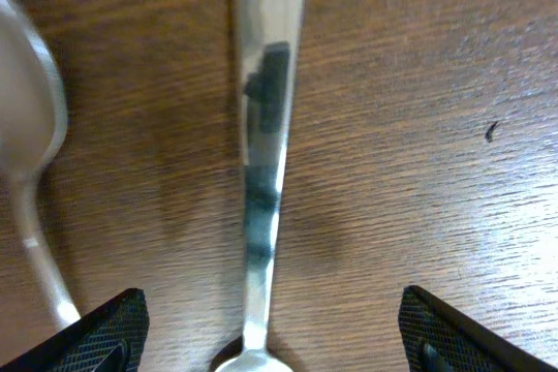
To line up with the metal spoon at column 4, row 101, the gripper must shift left.
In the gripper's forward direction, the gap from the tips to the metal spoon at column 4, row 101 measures 25 millimetres.
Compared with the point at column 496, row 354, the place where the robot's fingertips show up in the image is higher.
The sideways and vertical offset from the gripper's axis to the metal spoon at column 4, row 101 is 77 millimetres to the left and 52 millimetres up.
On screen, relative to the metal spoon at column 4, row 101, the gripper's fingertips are lower.
